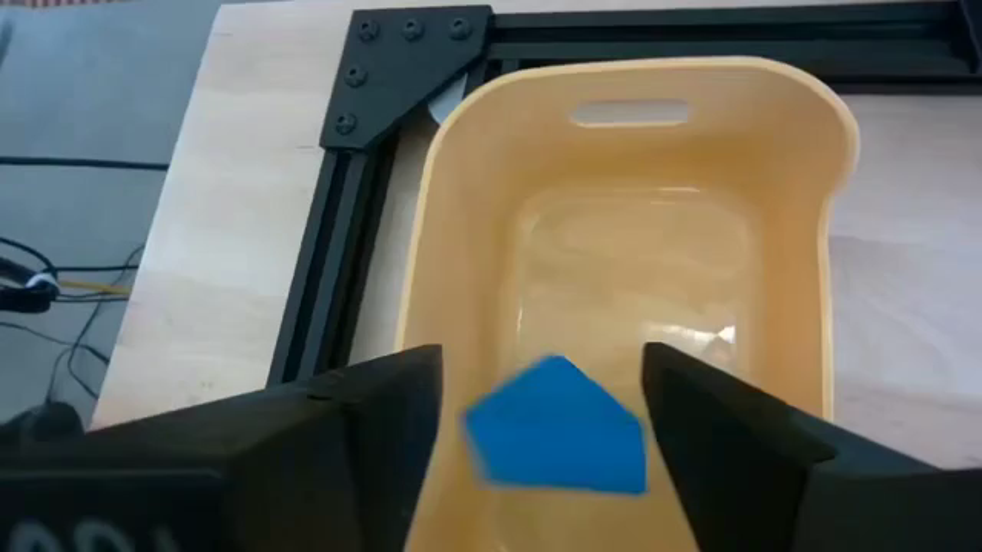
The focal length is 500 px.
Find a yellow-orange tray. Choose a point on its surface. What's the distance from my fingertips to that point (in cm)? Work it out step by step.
Where the fingertips would meet: pixel (542, 367), depth ≈ 11.0 cm
Yellow-orange tray: pixel (783, 183), depth ≈ 14.1 cm
Forward = object depth - fingertip depth = 14.1 - 11.0 = 3.1 cm
Right of the fingertips ≈ 7.2 cm
Down from the fingertips ≈ -4.7 cm
Total distance = sqrt(forward^2 + right^2 + down^2) = sqrt(3.1^2 + 7.2^2 + (-4.7)^2) = 9.1 cm
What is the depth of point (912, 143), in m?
0.162
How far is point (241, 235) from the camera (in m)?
0.230
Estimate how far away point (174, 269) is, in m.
0.238
